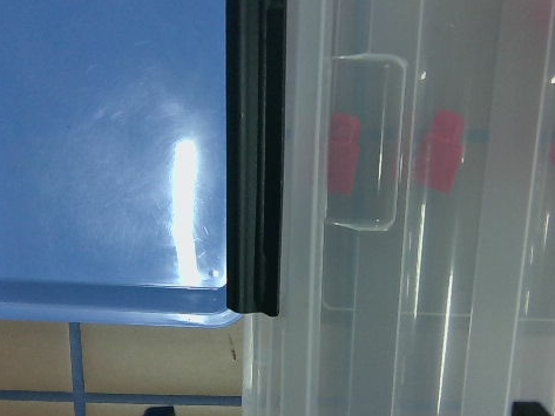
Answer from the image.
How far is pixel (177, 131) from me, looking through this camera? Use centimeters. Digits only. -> 43.9
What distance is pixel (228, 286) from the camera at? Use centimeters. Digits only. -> 27.2
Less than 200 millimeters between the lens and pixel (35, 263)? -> No
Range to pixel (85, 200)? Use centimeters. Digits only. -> 45.3
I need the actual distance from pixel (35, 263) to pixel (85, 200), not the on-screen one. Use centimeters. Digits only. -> 7.1
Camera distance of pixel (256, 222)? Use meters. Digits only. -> 0.262
